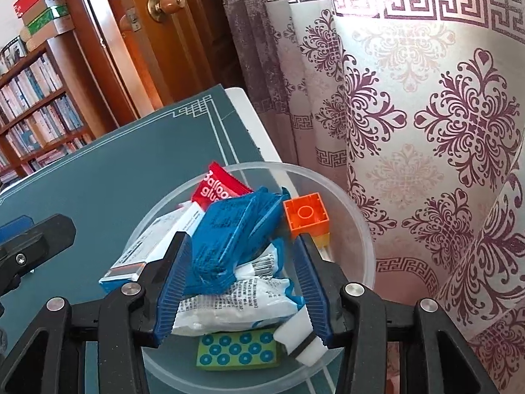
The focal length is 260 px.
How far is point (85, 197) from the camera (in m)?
0.390
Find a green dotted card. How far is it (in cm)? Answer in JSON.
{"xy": [238, 350], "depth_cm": 15.7}
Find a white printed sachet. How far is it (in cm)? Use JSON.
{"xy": [240, 303], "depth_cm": 15.6}
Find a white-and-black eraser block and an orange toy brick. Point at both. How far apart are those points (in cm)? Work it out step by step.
White-and-black eraser block: pixel (302, 342), depth ~ 12.3 cm
Orange toy brick: pixel (307, 215), depth ~ 21.1 cm
Offset in the image plane ~ 6.3 cm
Depth offset = 21.1 - 12.3 = 8.8 cm
Distance = sqrt(offset in the image plane**2 + depth offset**2) = sqrt(6.3**2 + 8.8**2) = 10.8 cm
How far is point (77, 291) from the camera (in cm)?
24.8
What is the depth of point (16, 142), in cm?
125.5
